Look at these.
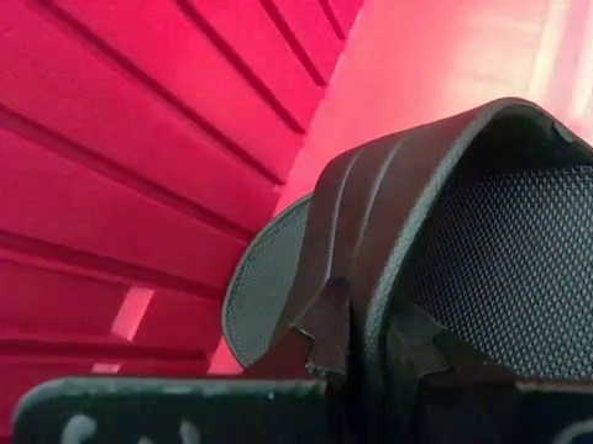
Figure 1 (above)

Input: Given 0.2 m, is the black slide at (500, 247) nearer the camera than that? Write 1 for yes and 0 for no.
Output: 1
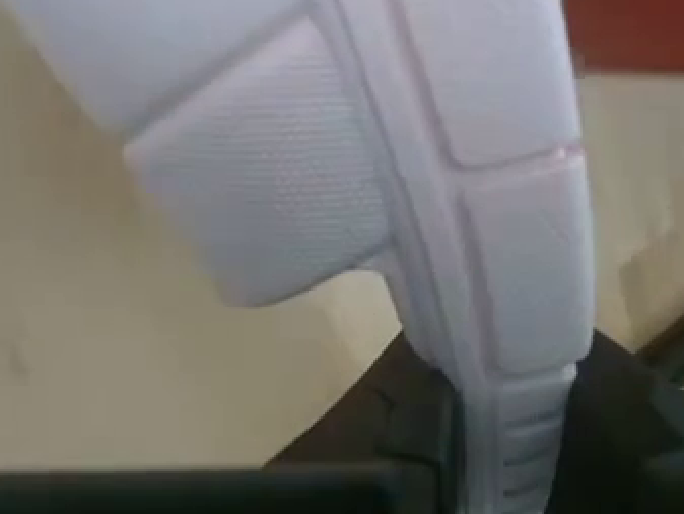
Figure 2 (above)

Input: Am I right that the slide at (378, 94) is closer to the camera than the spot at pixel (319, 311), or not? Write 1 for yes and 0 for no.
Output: 1
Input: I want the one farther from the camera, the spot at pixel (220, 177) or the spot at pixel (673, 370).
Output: spot at pixel (673, 370)
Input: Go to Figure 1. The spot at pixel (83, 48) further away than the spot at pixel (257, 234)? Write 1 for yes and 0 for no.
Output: 0
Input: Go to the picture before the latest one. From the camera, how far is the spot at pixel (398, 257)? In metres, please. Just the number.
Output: 0.079
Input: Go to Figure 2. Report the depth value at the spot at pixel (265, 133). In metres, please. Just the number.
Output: 0.068
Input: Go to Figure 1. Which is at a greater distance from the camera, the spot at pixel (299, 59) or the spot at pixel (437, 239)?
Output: spot at pixel (299, 59)
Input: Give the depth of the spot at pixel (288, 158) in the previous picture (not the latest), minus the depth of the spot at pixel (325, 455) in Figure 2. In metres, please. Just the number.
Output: 0.156
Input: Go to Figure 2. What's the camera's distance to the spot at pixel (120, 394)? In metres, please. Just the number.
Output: 0.243
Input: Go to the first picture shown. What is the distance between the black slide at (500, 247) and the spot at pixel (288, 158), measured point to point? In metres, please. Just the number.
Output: 0.120
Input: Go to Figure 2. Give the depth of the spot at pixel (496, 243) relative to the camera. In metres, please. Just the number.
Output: 0.069
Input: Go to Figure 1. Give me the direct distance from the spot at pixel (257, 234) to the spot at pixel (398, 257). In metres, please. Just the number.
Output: 0.125
